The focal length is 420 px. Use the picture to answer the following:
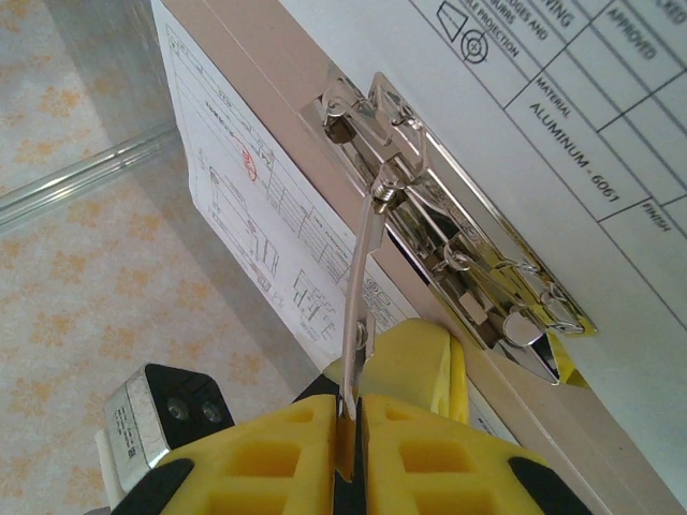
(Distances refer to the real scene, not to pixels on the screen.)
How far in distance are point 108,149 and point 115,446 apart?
0.664 m

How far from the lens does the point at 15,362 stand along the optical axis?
22.69 inches

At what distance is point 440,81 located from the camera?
8.1 cm

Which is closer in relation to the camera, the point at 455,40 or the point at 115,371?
the point at 455,40

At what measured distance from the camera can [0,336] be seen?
58.3 cm

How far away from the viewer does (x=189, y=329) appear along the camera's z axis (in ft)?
2.113

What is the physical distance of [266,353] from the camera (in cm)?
65.6

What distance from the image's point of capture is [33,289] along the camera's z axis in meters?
0.612

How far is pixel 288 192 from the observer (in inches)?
6.98

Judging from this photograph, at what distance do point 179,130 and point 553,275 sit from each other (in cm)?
24.2

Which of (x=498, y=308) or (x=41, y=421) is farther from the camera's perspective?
(x=41, y=421)

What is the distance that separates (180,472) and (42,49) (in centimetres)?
59.6

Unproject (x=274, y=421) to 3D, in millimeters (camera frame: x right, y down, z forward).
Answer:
(-13, 30, 76)

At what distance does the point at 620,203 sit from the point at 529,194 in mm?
16

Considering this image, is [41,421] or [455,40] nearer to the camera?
[455,40]

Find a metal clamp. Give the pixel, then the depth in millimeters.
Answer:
[451,236], 101 millimeters

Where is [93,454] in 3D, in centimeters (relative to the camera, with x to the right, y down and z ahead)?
(-34.3, 27.1, 56.0)

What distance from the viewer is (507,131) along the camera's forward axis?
0.248 feet
